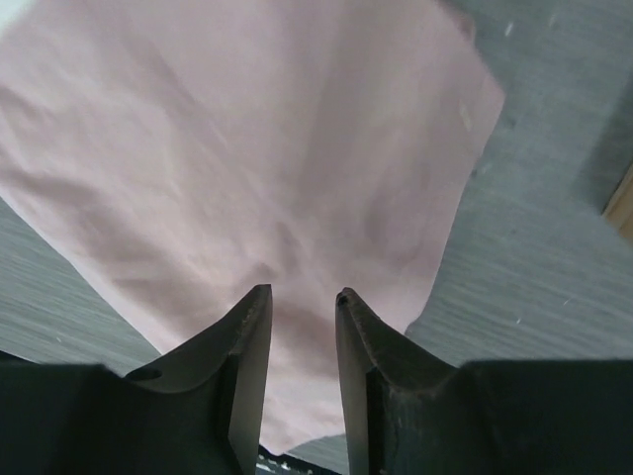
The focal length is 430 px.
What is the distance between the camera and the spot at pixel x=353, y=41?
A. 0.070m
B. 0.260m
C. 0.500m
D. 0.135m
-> D.
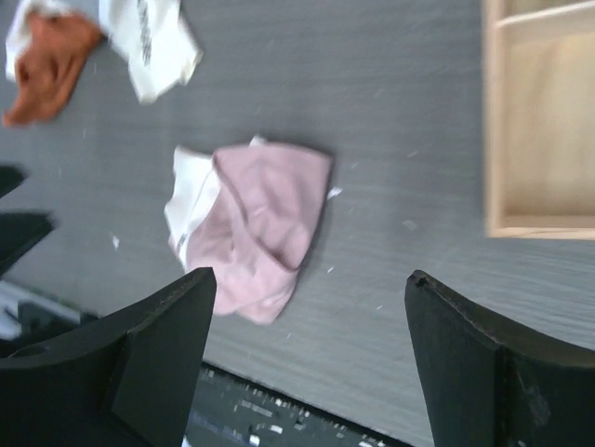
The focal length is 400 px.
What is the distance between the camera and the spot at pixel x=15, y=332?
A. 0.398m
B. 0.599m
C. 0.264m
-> B.
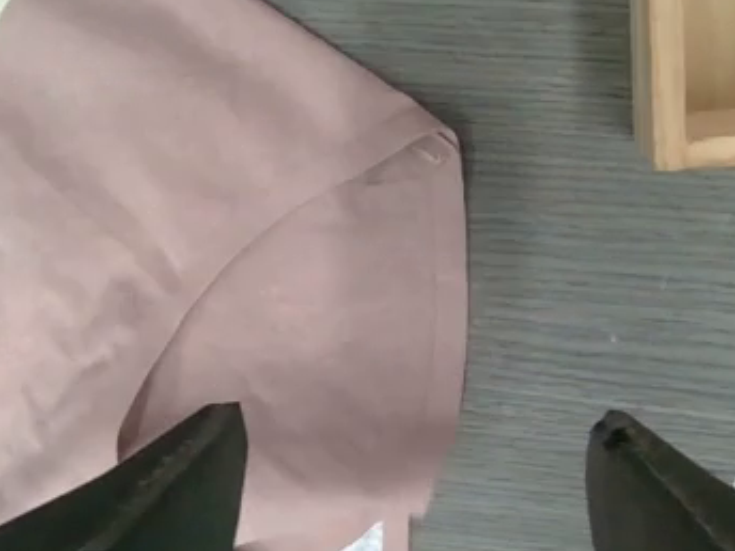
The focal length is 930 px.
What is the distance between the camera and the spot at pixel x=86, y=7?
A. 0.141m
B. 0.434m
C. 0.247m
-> C.
